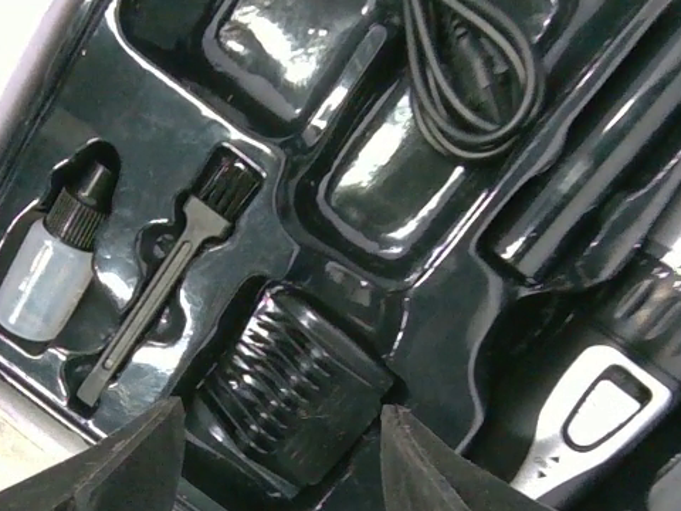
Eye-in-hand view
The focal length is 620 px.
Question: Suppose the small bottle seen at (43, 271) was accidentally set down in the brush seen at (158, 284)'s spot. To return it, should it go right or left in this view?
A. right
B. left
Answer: B

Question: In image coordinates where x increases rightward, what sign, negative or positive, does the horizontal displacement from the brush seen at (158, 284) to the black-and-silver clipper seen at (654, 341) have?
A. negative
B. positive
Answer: B

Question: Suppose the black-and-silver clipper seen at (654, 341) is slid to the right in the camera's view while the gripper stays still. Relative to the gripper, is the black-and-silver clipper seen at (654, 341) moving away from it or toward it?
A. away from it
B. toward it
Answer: A

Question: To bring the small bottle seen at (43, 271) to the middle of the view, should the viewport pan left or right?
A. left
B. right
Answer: A

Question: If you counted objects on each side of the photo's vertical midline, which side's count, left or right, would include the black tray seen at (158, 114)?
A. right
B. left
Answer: B

